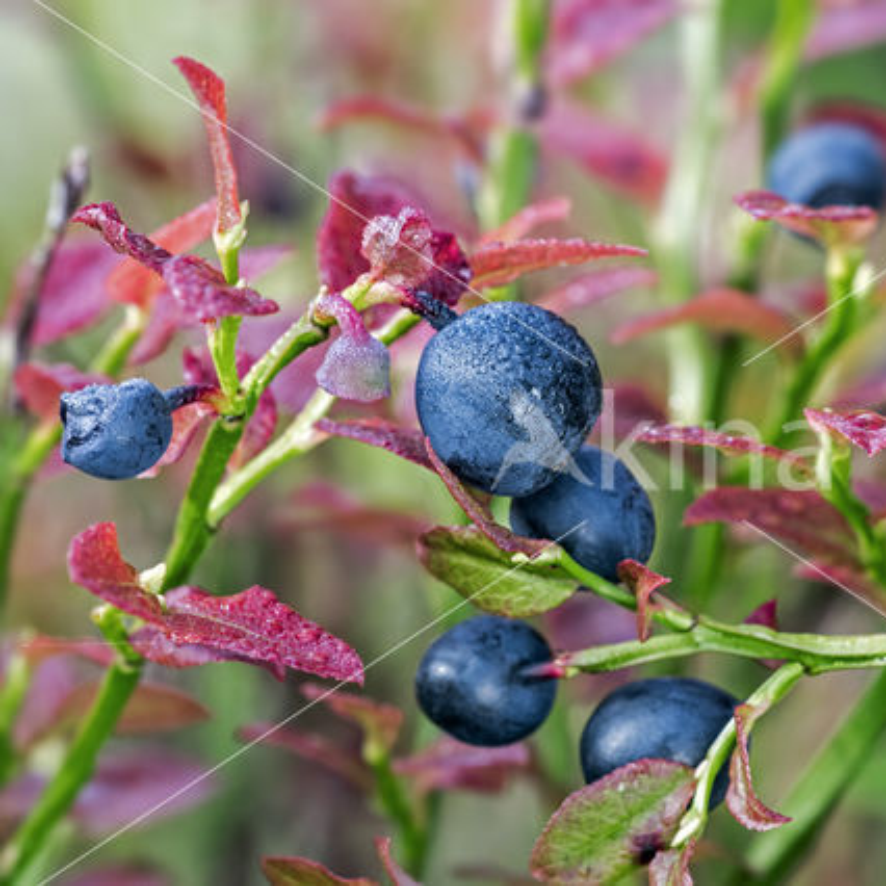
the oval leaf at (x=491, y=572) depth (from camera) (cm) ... 9.4
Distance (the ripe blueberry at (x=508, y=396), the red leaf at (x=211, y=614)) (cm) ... 1.6
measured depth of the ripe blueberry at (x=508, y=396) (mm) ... 88
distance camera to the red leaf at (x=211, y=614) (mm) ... 92
